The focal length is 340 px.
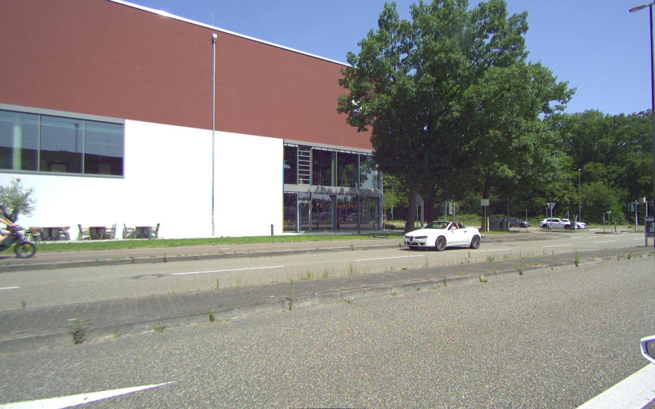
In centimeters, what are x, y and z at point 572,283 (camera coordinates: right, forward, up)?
(490, 677, -148)

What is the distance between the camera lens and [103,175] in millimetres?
20500

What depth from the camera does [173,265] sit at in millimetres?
10118

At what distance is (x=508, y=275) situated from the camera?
24.1 feet

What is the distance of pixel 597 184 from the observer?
63736 mm

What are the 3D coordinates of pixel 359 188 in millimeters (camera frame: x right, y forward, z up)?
(2618, 30278, 1623)

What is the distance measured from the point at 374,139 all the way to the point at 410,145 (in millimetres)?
2403

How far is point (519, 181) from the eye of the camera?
35.7 m

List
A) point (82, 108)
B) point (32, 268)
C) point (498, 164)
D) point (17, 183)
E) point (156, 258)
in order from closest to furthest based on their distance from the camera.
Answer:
point (32, 268), point (156, 258), point (17, 183), point (82, 108), point (498, 164)

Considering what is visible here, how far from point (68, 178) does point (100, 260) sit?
480 inches

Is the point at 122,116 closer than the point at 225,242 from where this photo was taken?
No

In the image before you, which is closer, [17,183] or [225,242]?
[225,242]

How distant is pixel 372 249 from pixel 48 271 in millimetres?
10953

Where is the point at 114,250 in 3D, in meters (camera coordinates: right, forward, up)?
(-8.03, 12.49, -1.55)

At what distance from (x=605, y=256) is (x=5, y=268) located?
17.9 meters

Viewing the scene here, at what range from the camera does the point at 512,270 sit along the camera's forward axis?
306 inches

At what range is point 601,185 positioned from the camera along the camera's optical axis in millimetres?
63347

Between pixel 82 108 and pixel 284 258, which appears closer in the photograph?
pixel 284 258

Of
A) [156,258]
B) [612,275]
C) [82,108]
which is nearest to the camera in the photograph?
[612,275]

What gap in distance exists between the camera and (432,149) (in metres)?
22.5

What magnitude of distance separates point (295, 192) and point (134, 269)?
1834cm

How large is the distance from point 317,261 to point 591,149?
3483 inches

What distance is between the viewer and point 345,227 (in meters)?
29.6
